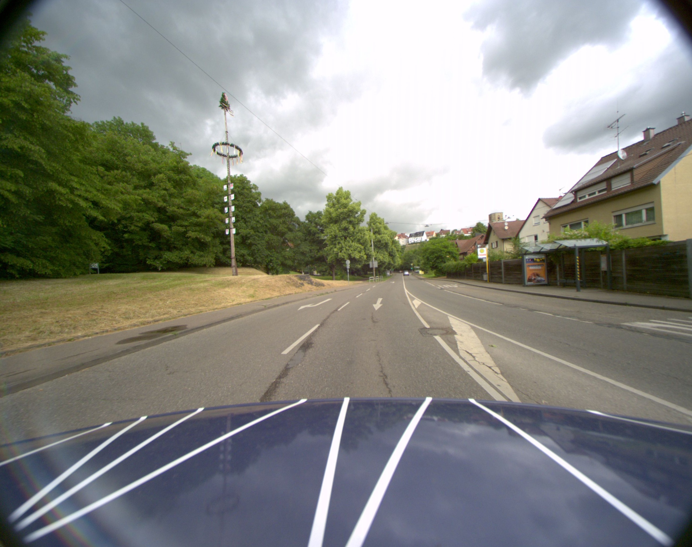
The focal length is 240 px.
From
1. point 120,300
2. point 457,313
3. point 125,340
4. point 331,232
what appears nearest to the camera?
point 125,340

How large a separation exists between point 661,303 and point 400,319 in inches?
361

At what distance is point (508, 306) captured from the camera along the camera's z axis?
1098 cm

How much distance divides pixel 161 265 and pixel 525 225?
5043cm

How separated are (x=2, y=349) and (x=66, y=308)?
4408mm

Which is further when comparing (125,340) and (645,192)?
(645,192)

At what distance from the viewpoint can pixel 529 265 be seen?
54.3 ft

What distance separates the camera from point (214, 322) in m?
8.59

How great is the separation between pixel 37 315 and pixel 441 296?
1778 cm

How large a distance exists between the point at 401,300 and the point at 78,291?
1654 cm

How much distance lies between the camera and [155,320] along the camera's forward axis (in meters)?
8.60

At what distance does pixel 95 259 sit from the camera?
834 inches

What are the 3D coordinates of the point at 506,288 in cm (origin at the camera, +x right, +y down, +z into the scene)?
(1124, 88, 1713)

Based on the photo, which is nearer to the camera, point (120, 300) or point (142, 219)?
point (120, 300)

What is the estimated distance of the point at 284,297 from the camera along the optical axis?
17.3 metres

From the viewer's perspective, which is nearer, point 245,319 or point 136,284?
point 245,319

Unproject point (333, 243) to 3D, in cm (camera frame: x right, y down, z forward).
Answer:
(-223, -511, 3837)

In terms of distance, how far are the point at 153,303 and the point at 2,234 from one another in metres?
8.66

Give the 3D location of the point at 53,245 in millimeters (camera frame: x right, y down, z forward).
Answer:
(-16365, -1690, 13523)

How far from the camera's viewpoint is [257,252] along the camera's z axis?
39.9 m

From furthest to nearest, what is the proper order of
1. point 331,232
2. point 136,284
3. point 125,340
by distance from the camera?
1. point 331,232
2. point 136,284
3. point 125,340

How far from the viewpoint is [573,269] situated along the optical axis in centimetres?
1479

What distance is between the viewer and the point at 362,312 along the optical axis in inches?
408
